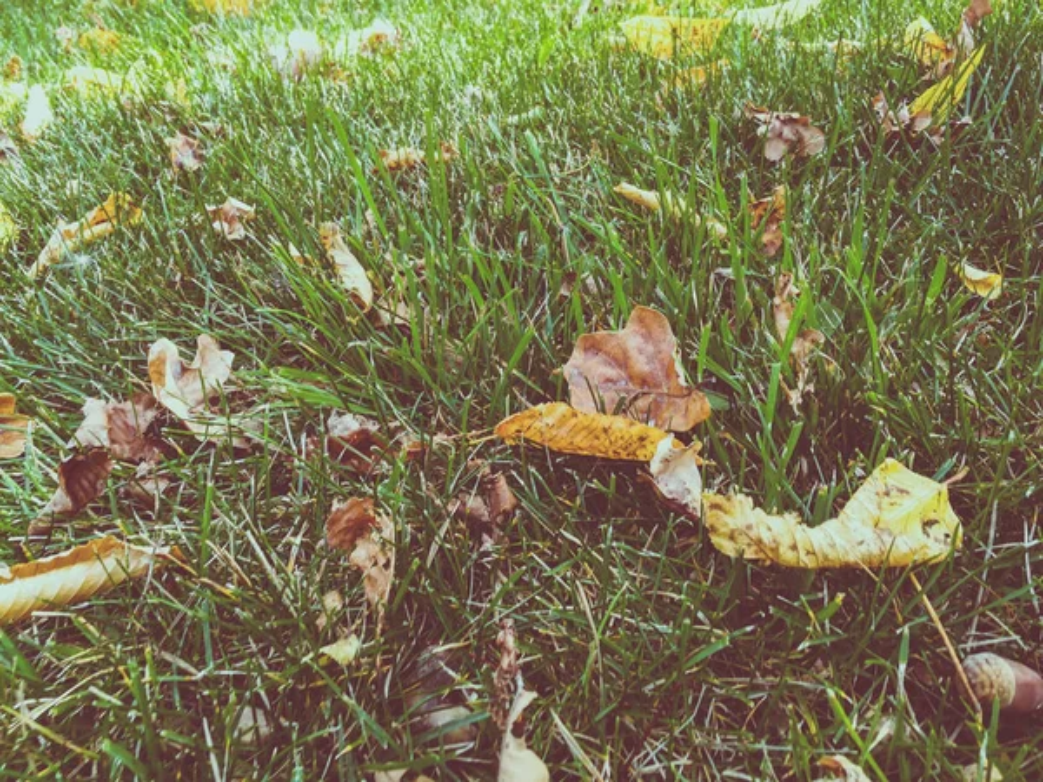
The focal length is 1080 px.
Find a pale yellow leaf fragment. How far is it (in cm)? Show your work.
Pixel: (849, 536)
Opposite edges: (710, 536), (956, 518)
Size in the image = sqrt((956 - 710)^2 + (536 - 518)^2) = 247 px
Physical size ≈ 8.3 cm
Depth = focal length * physical size / size in the image = 1080 * 8.3 / 247 = 36.3 cm
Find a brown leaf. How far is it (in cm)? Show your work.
Pixel: (635, 374)
Opposite edges: (576, 348), (708, 407)
Size in the image = sqrt((708 - 576)^2 + (407 - 348)^2) = 145 px
Physical size ≈ 5.6 cm
Depth = focal length * physical size / size in the image = 1080 * 5.6 / 145 = 41.7 cm
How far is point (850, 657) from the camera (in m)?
0.346
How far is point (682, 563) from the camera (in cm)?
37.4
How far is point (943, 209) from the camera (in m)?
0.496
